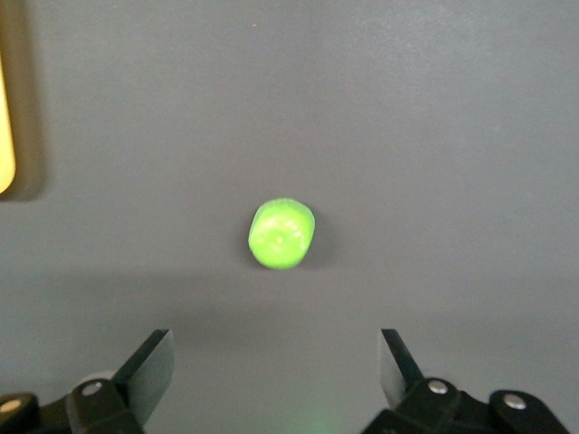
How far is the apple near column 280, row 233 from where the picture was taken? 35.0 cm
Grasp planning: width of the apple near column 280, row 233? 6.4 cm
